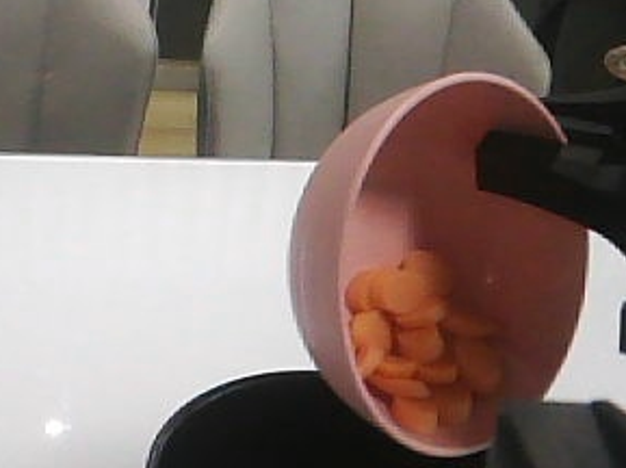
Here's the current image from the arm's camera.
Is the distance from the camera to the spot at pixel <63, 57> greater than the distance to the bowl @ <401, 204>? Answer yes or no. Answer: Yes
The spot at pixel <44, 319> and the spot at pixel <583, 14>: which is further from the camera? Answer: The spot at pixel <583, 14>
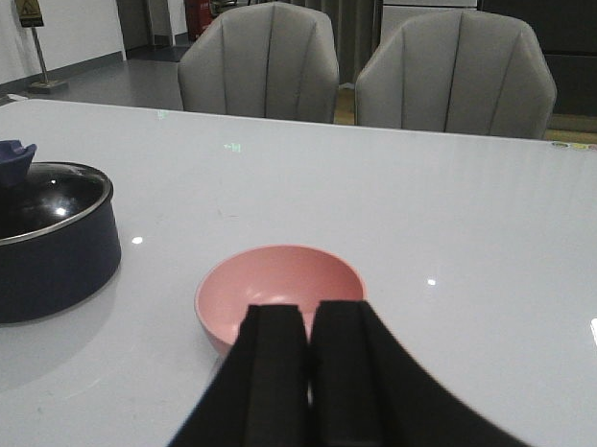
Is the distance from the camera to the spot at pixel <159, 407> greater than the distance to the pink bowl @ <279, 279>? Answer yes or no. Answer: No
The spot at pixel <380, 94> and the spot at pixel <226, 77>: which is further from the camera? Answer: The spot at pixel <226, 77>
